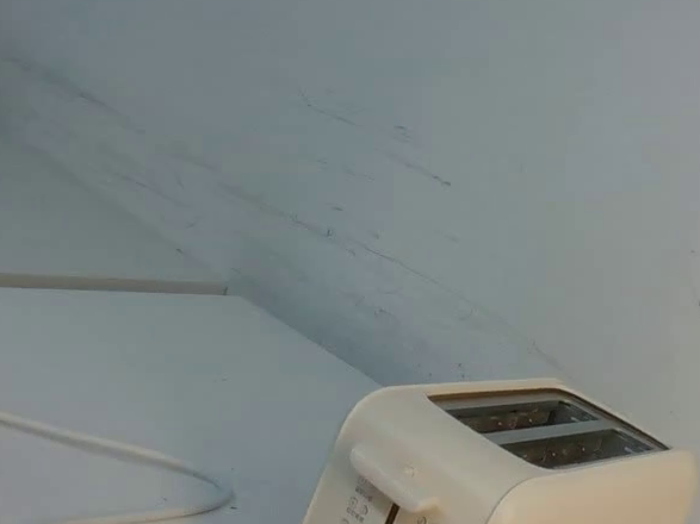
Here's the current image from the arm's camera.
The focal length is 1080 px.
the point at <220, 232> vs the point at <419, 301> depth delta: 0.8 feet
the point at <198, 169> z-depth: 4.6 feet
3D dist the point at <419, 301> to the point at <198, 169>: 1.3 feet
